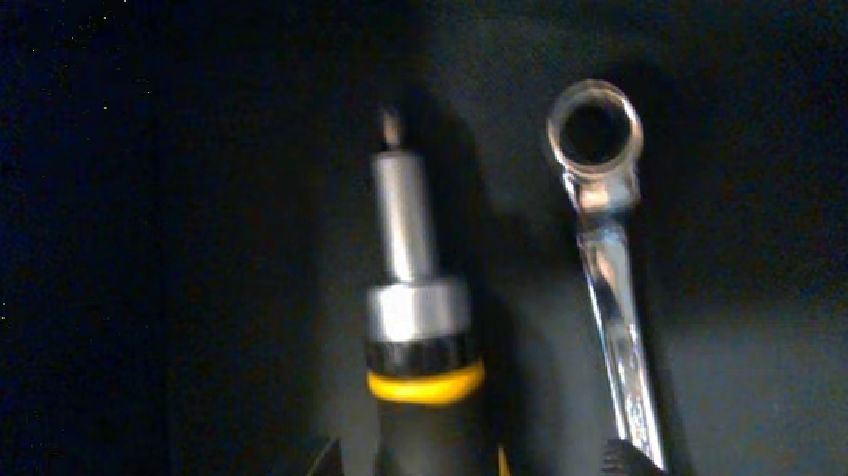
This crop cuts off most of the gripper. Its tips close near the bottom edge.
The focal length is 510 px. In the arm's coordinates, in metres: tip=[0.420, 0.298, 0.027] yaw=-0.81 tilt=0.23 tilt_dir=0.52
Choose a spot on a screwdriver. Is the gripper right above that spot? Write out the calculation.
Screwdriver: at (428, 405)
Spot straight below the gripper: (467, 451)
Error right in the image ≈ -0.007 m
Error up in the image ≈ 0.010 m
Image right, in the arm's axes = (cos(yaw), sin(yaw)) = (cos(-0.81), sin(-0.81)) = (0.689, -0.724)
Image up, in the arm's axes = (-sin(yaw), cos(yaw)) = (0.724, 0.689)
Move = error right × image right + error up × image up = -0.007 × (0.689, -0.724) + 0.010 × (0.724, 0.689) = (0.002, 0.012) m
Goal = tip + move = (0.420, 0.298) + (0.002, 0.012) = (0.422, 0.310) m
Length of the move = √(0.002² + 0.012²) = 0.012 m
Lined up (within 0.02 m)? 0.012 < 0.02, so yes
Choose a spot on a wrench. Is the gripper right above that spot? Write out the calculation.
Wrench: at (615, 296)
Spot straight below the gripper: (467, 451)
Error right in the image ≈ 0.033 m
Error up in the image ≈ 0.026 m
Image right, in the arm's axes = (cos(yaw), sin(yaw)) = (cos(-0.81), sin(-0.81)) = (0.689, -0.724)
Image up, in the arm's axes = (-sin(yaw), cos(yaw)) = (0.724, 0.689)
Move = error right × image right + error up × image up = 0.033 × (0.689, -0.724) + 0.026 × (0.724, 0.689) = (0.042, -0.006) m
Goal = tip + move = (0.420, 0.298) + (0.042, -0.006) = (0.462, 0.292) m
Length of the move = √(0.042² + (-0.006)²) = 0.042 m
Lined up (within 0.02 m)? 0.042 ≥ 0.02, so no
